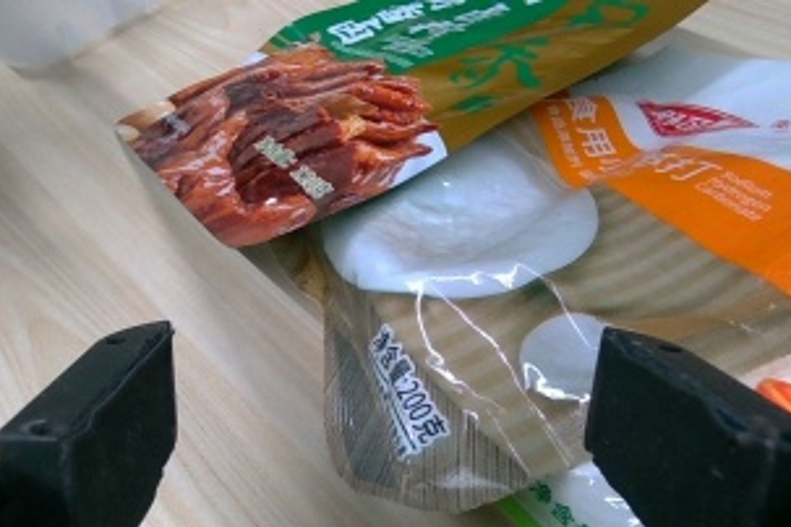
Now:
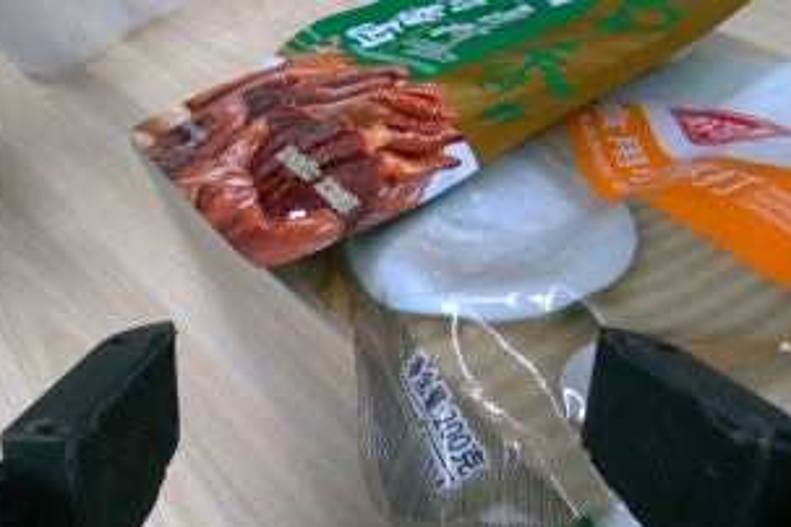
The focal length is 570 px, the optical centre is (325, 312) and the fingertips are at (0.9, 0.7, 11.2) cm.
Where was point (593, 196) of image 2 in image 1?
[561, 184]
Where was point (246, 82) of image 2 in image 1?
[230, 76]
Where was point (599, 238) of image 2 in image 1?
[562, 222]
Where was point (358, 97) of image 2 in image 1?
[336, 90]
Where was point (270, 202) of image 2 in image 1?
[247, 189]
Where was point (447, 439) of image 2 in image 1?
[409, 409]
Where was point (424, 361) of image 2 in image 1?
[389, 336]
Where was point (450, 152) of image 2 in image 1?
[421, 141]
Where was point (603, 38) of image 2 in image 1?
[573, 34]
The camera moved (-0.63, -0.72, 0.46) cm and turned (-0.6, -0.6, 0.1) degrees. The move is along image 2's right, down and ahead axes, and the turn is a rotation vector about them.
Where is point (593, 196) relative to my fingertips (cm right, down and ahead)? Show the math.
Match in image 1: (561, 184)
Lens distortion: small
With the camera's turn undone = (561, 184) rotated by (0.6, 0.6, -0.1) degrees = (568, 177)
Shift in x = 568 - 593 = -25 px
Pixels from centre = 568 - 325 = 243 px
Depth = (focal length · move right - pixels from centre · move ahead) / shift = (570 · (-0.63) - 243 · 0.46) / (-25) = (-359.1 - 111.78) / (-25) = -470.88 / (-25) = 18.8 cm
Right of the camera = (x - centre x) · depth / focal length = (593 - 325) · 18.8 / 570 = 8.8 cm
Down from the camera = (y - centre y) · depth / focal length = (196 - 312) · 18.8 / 570 = -3.8 cm
From the fingertips = (right, down, depth) - fingertips = (8.8, -3.8, 18.8) - (0.9, 0.7, 11.2) = (7.9, -4.5, 7.6) cm
Would the fingertips close on that exact spot? no
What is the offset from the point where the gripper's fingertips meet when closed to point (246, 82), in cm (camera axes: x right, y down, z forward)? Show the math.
Match in image 1: (230, 76)
Lens distortion: small
With the camera's turn undone = (230, 76) rotated by (0.6, 0.6, -0.1) degrees = (235, 70)
Shift in y = 70 - 82 = -12 px
Pixels from centre = 70 - 312 = -242 px
Depth = (focal length · move down - pixels from centre · move ahead) / shift = (570 · (-0.72) - (-242) · 0.46) / (-12) = (-410.4 - (-111.32)) / (-12) = -299.08 / (-12) = 24.9 cm
Right of the camera ≈ -3.5 cm
Down from the camera ≈ -10.2 cm
From the fingertips = (right, down, depth) - fingertips = (-3.5, -10.2, 24.9) - (0.9, 0.7, 11.2) = (-4.4, -10.9, 13.7) cm
Would the fingertips close on that exact spot? no
